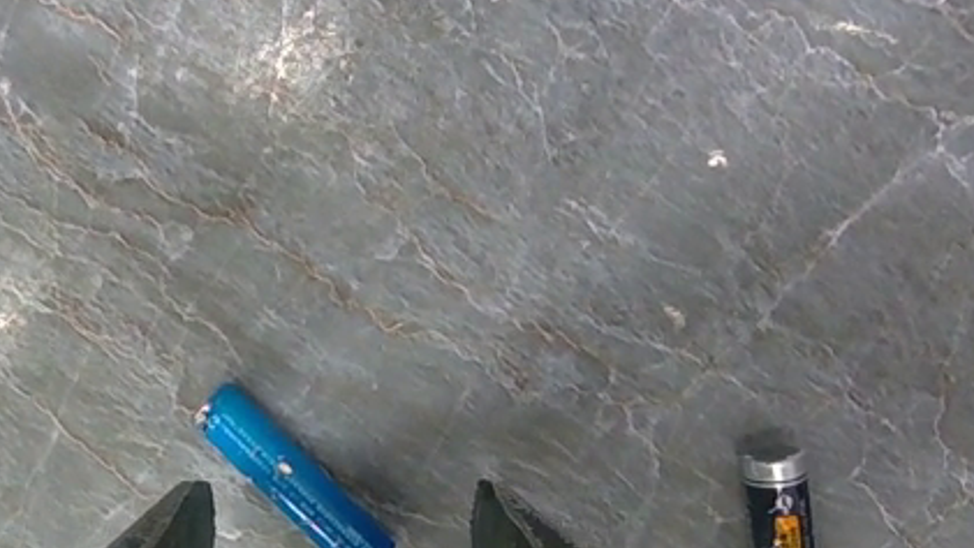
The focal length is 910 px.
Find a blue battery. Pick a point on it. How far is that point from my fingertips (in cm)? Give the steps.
Where the fingertips would meet: pixel (338, 503), depth ~ 14.9 cm
Blue battery: pixel (241, 431), depth ~ 15.8 cm
Forward = object depth - fingertip depth = 15.8 - 14.9 = 0.9 cm
Right of the fingertips ~ -1.7 cm
Down from the fingertips ~ -1.1 cm
Total distance = sqrt(forward**2 + right**2 + down**2) = sqrt(0.9**2 + (-1.7)**2 + (-1.1)**2) = 2.2 cm
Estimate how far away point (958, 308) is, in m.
0.147
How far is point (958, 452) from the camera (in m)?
0.151
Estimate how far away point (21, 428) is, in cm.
17.3
